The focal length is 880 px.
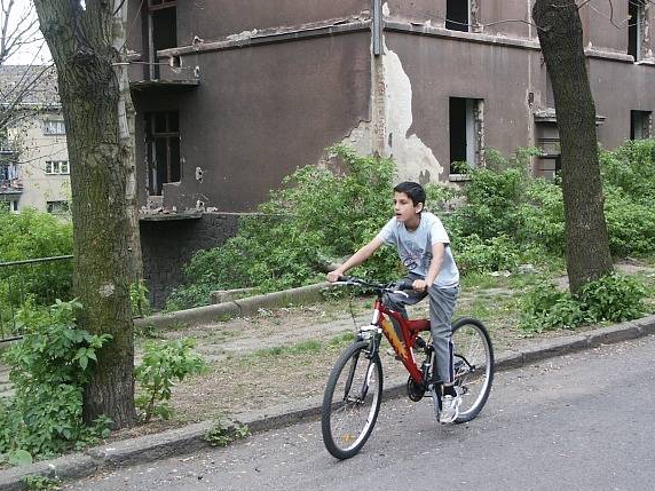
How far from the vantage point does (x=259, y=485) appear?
5.44 m

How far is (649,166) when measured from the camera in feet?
62.5

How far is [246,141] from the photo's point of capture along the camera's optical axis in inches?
758

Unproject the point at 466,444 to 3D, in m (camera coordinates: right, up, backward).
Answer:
(0.96, -1.37, -6.10)

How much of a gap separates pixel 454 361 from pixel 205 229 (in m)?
14.3

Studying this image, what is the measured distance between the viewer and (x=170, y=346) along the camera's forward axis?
6.52 m

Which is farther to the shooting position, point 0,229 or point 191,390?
point 0,229

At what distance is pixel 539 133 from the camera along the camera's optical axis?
20.5 metres

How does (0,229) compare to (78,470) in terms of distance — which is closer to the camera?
(78,470)

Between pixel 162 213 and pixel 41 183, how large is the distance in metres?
32.4

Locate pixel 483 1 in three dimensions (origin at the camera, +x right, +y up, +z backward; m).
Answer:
(3.42, 5.34, -19.16)

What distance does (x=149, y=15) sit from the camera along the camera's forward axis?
2153 centimetres

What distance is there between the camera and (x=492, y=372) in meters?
7.07

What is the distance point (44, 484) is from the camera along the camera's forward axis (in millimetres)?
5507

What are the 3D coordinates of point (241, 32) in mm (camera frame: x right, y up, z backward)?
(-1880, 4632, -19124)

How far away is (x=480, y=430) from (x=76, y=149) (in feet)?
11.5

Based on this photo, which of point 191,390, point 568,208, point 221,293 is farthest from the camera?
point 221,293

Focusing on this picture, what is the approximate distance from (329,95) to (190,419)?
11.8m

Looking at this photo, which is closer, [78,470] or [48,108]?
[78,470]

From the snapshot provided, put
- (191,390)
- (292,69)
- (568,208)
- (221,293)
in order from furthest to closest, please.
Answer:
(292,69) > (221,293) > (568,208) > (191,390)

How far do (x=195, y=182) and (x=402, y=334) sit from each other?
14897 millimetres

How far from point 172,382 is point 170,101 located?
1515 cm

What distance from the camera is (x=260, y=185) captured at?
19016 millimetres
